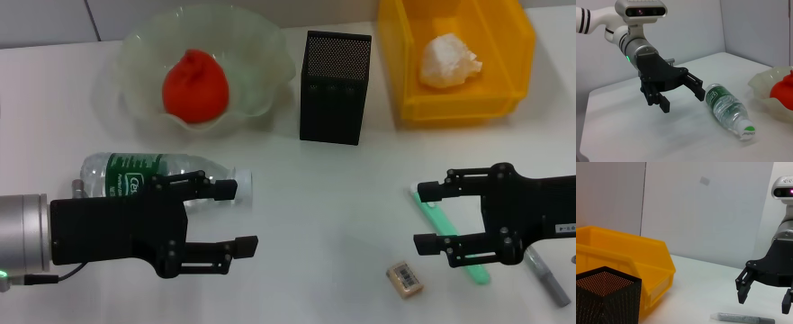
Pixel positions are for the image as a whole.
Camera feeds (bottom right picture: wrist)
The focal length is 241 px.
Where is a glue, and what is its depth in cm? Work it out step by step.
Position in the image: (743, 318)
Endpoints: (710, 315), (774, 322)
Apparent span = √((774 - 710)² + (322 - 315)²) = 64 px
Actual span ≈ 12.9 cm
Distance from the camera = focal length · actual span / apparent span = 241 · 12.9 / 64 = 48.6 cm
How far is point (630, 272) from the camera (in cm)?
40.8
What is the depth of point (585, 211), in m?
0.544
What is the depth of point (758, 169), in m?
0.751
